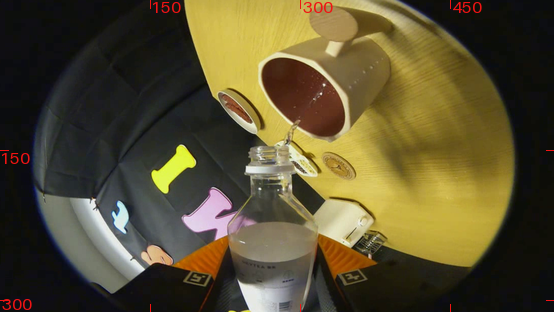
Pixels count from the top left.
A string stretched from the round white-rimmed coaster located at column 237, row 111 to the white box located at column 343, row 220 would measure 56.2 centimeters.
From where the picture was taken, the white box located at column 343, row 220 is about 41.2 centimeters away.
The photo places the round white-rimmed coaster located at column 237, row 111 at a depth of 60.2 centimeters.
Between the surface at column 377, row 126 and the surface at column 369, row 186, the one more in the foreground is the surface at column 377, row 126.
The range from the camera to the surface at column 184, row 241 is 68.2 centimeters.
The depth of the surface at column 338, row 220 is 42.4 centimeters.
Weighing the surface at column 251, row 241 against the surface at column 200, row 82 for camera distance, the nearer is the surface at column 251, row 241.
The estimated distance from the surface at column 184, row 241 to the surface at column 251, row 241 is 89.9 centimeters.
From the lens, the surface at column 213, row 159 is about 79.3 centimeters away.
